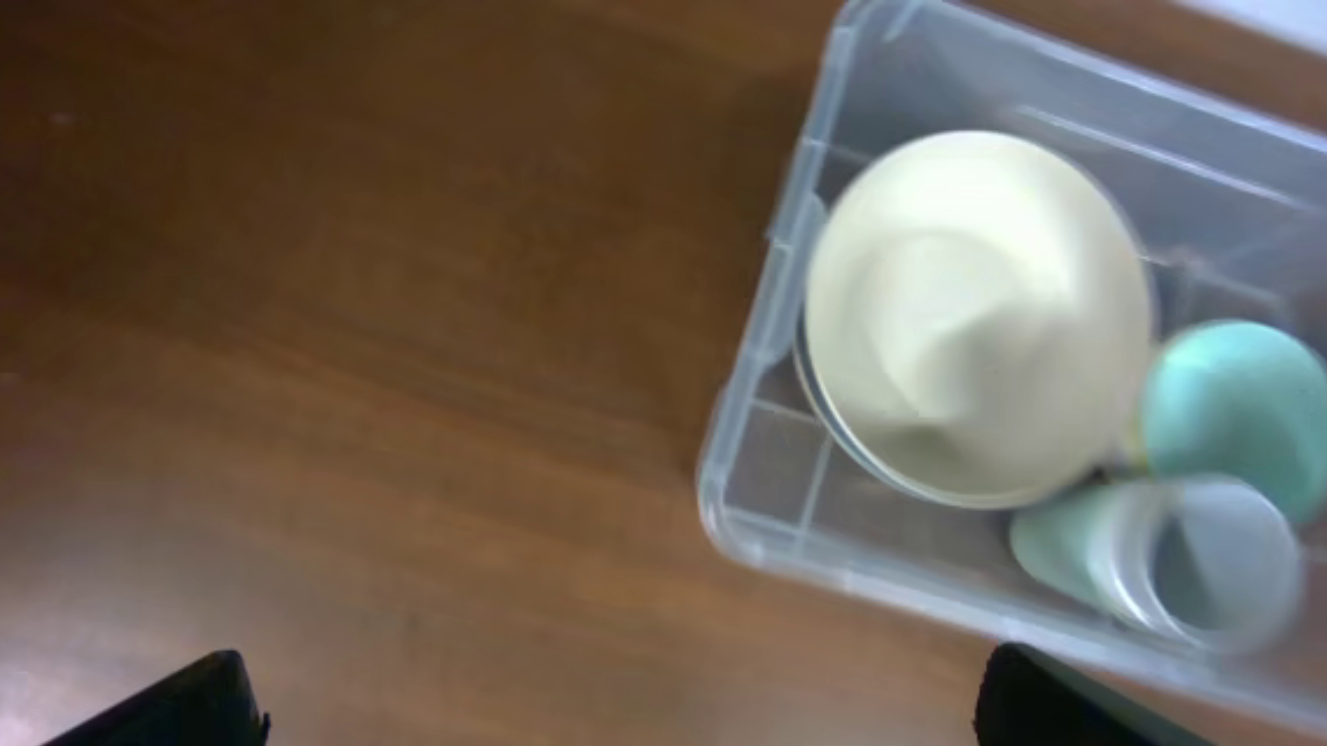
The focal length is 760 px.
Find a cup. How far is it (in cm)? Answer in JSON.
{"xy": [1171, 551], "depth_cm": 37.5}
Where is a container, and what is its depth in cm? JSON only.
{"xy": [1239, 189], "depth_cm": 40.4}
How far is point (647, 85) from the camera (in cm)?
47.7
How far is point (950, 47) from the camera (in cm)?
36.4
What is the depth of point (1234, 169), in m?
0.389
